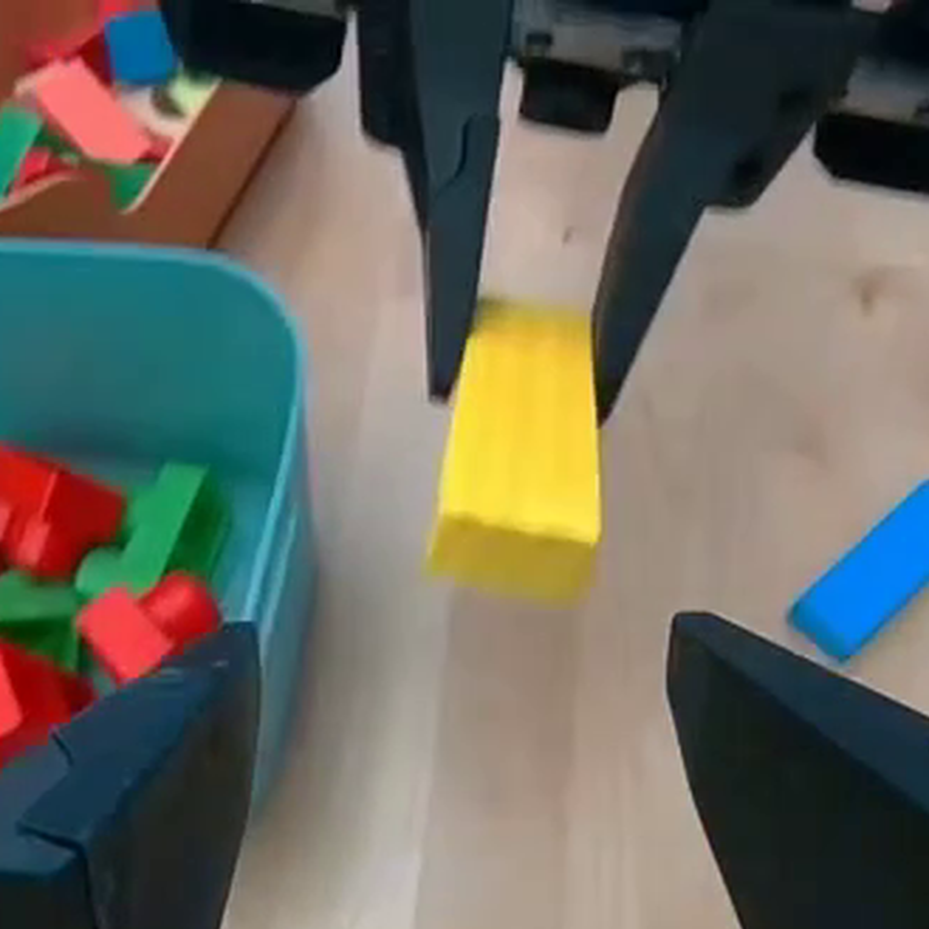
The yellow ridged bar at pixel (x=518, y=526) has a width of 2.3 cm.
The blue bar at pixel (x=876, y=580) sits 31.5 cm from the camera.
